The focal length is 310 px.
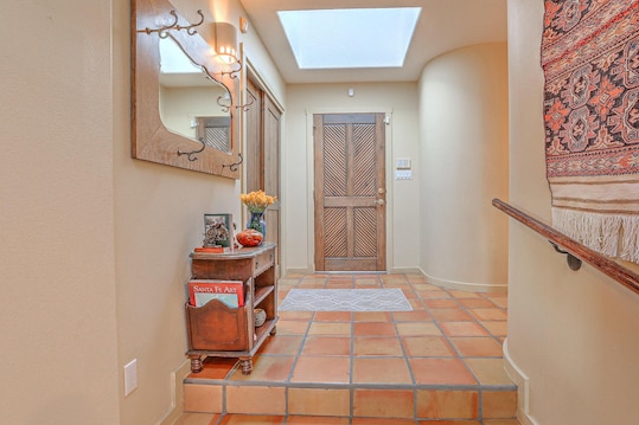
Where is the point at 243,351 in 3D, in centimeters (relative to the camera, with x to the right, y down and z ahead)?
(-38, 70, 159)

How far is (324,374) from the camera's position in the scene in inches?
62.6

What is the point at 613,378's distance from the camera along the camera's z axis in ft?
2.91

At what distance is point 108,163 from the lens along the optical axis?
1.09 m

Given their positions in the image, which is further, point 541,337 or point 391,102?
point 391,102

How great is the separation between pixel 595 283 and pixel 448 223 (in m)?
2.32

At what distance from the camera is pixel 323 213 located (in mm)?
4146

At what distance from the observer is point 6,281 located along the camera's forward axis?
780 millimetres

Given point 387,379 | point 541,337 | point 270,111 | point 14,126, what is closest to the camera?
point 14,126

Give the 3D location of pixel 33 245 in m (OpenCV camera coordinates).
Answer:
(-0.72, 0.08, 0.84)

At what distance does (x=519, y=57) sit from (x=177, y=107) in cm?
168

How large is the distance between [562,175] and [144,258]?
1674 mm

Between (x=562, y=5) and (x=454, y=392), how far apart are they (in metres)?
1.69

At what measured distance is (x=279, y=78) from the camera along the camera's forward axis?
3760 mm

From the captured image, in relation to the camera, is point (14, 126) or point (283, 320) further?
point (283, 320)

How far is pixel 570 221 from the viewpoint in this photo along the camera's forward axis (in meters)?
1.04

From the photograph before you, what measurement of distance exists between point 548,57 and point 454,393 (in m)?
1.54

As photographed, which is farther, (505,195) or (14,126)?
(505,195)

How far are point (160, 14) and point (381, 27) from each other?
8.13ft

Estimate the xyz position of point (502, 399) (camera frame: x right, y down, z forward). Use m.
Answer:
(0.88, 0.90, 1.42)

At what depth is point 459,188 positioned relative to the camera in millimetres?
3132

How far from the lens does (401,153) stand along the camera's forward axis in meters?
3.99

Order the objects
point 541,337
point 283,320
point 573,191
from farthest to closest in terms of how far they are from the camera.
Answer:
1. point 283,320
2. point 541,337
3. point 573,191
